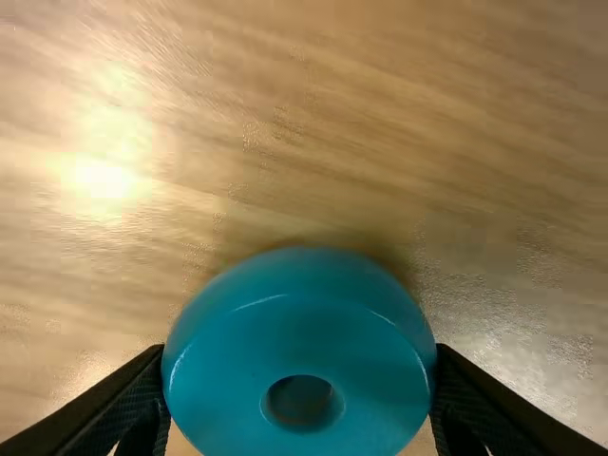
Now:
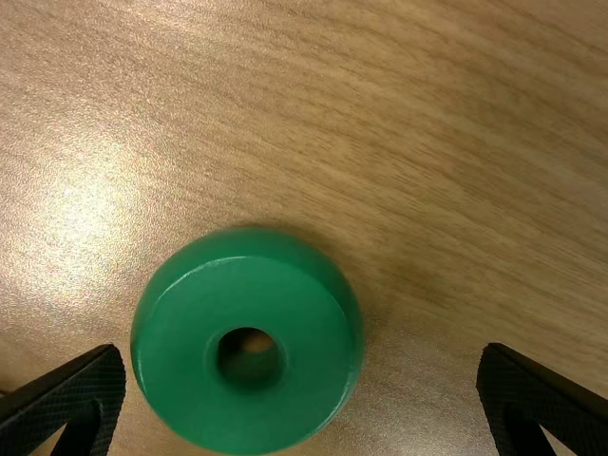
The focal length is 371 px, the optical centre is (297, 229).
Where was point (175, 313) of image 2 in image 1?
moved
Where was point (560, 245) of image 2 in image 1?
out of view
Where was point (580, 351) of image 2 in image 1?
out of view
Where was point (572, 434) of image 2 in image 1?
on the gripper
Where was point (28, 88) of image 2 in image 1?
out of view
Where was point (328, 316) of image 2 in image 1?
moved
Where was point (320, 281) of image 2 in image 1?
moved
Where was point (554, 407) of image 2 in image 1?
on the gripper
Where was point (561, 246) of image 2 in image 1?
out of view
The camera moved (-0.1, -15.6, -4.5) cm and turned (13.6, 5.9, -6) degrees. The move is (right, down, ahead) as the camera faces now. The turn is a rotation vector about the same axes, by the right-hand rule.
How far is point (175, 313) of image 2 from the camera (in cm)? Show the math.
In image 1: it moved, so can't triangulate
Depth by eye ≈ 8.3 cm
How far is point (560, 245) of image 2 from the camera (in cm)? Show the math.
In image 1: out of view, so can't triangulate
Depth by eye ≈ 10.7 cm
